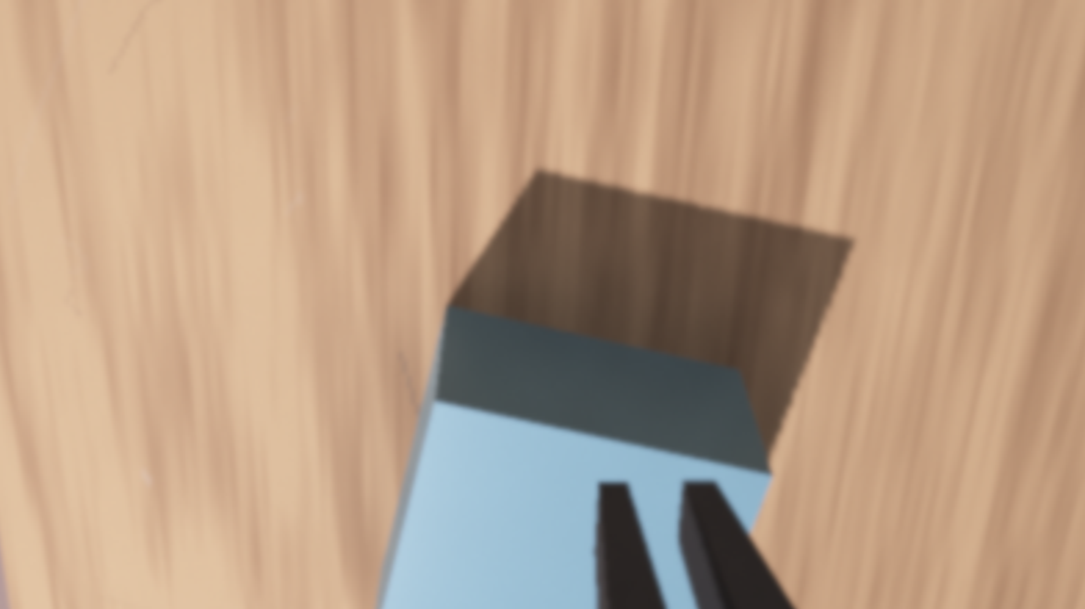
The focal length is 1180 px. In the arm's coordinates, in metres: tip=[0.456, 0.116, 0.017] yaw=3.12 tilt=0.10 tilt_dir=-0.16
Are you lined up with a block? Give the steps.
Block: pixel (530, 507)
Spot straight below the gripper: (609, 241)
Gap right in the picture ~ -0.011 m
Gap up in the picture ~ -0.029 m
Picture right, in the arm's axes = (cos(yaw), sin(yaw)) = (cos(3.12), sin(3.12)) = (-1.000, 0.022)
Picture up, in the arm's axes = (-sin(yaw), cos(yaw)) = (-0.022, -1.000)
Move = gap right * picture right + gap up * picture up = -0.011 * (-1.000, 0.022) + (-0.029) * (-0.022, -1.000) = (0.012, 0.029) m
Goal = tip + move = (0.456, 0.116) + (0.012, 0.029) = (0.468, 0.145) m
Distance to move = sqrt(0.012**2 + 0.029**2) = 0.031 m
Lined up (within 0.02 m)? 0.031 >= 0.02, so no
